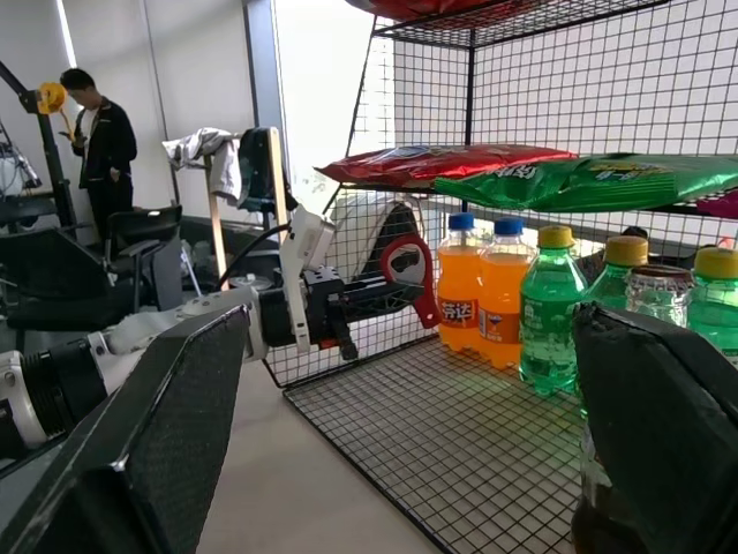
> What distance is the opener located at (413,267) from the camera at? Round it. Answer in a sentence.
The camera is 41 cm from the opener located at (413,267).
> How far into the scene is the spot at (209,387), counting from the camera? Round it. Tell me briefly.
8 cm or so.
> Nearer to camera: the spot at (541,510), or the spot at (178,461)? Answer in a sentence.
I'd say the spot at (178,461).
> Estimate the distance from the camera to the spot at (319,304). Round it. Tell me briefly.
Roughly 37 cm from the viewpoint.
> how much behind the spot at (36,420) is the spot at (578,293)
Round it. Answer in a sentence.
It's 11 cm farther away.
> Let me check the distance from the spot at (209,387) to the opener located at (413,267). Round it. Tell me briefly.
34 cm or so.
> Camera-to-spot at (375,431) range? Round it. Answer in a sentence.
The camera is 40 cm from the spot at (375,431).
